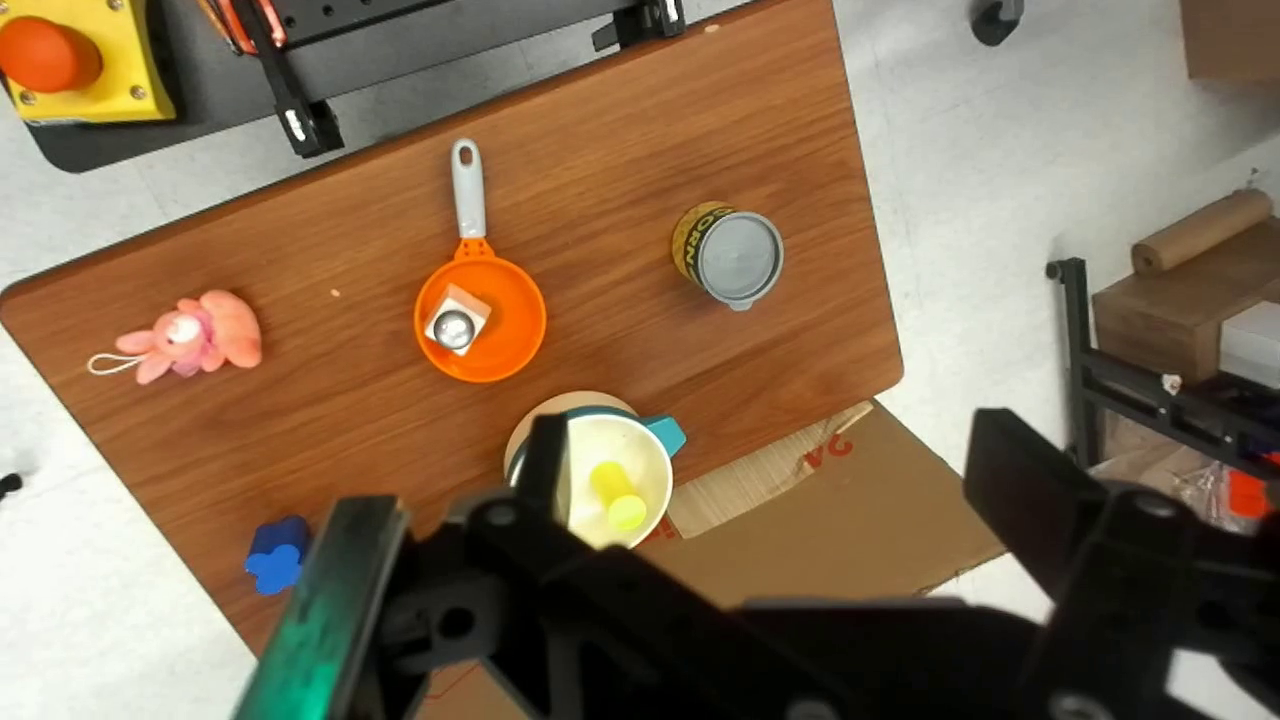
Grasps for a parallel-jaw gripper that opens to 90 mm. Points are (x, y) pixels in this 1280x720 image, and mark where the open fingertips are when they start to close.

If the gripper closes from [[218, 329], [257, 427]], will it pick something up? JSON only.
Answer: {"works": false, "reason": "finger_hits_object"}

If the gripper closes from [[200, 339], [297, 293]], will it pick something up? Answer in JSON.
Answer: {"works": false, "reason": "finger_hits_object"}

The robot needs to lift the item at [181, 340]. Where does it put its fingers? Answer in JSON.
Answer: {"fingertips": [[163, 283], [210, 380]]}

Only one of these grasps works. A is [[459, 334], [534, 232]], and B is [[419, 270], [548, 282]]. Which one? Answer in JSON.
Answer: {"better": "B", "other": "blocked"}

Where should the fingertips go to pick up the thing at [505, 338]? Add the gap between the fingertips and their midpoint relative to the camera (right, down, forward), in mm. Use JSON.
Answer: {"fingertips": [[425, 248], [553, 279]], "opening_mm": 90, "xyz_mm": [-102, -66, 509]}

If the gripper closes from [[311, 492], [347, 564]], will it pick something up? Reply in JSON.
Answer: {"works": false, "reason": "misses"}

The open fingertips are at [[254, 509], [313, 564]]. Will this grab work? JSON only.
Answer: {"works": true}

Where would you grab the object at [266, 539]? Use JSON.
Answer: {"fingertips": [[237, 536], [307, 547]]}

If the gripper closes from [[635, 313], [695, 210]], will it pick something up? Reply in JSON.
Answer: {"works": false, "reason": "finger_hits_object"}

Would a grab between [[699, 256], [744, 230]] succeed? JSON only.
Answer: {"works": false, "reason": "too_narrow"}

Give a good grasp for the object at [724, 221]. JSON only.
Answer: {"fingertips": [[693, 298], [757, 198]]}

